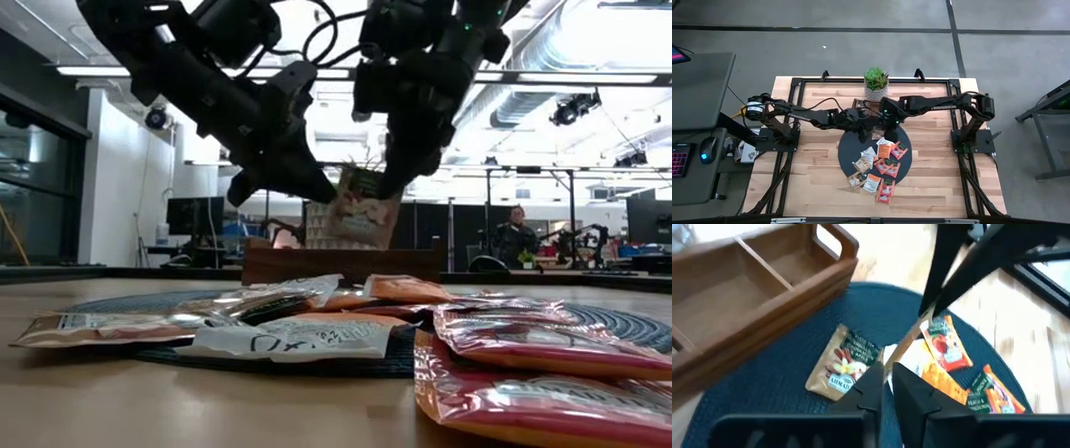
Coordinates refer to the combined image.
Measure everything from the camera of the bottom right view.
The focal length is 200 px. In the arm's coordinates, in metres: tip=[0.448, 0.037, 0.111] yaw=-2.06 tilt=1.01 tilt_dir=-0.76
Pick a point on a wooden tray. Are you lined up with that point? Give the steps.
Wooden tray: at (746, 292)
Spot straight below the gripper: (842, 413)
Offset right in the picture ≈ -0.108 m
Offset up in the picture ≈ 0.098 m
Picture right, in the arm's axes = (cos(yaw), sin(yaw)) = (cos(-2.06), sin(-2.06)) = (-0.470, -0.883)
Picture up, in the arm's axes = (-sin(yaw), cos(yaw)) = (0.883, -0.470)
Move = offset right × picture right + offset up × picture up = -0.108 × (-0.470, -0.883) + 0.098 × (0.883, -0.470) = (0.137, 0.049) m
Goal = tip + move = (0.448, 0.037) + (0.137, 0.049) = (0.585, 0.086) m
Length of the move = √(0.137² + 0.049²) = 0.145 m
Lined up (within 0.02 m)? 0.145 ≥ 0.02, so no
